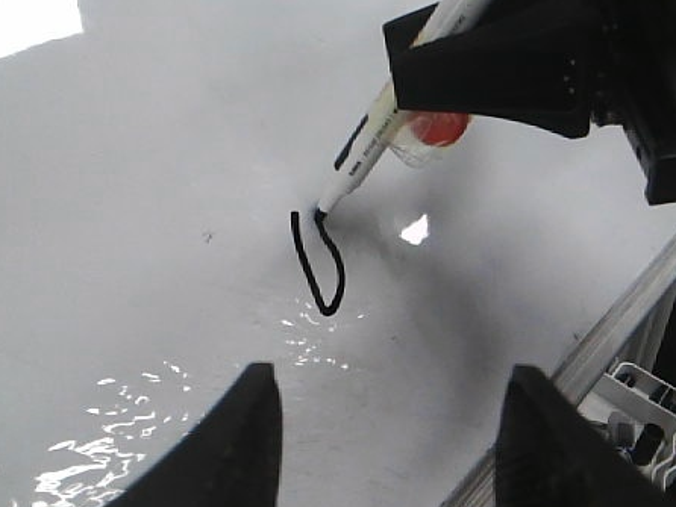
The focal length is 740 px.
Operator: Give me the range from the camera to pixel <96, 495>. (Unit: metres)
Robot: 0.251 m
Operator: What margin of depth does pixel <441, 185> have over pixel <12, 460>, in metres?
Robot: 0.128 m
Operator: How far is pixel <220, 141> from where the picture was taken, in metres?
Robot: 0.304 m
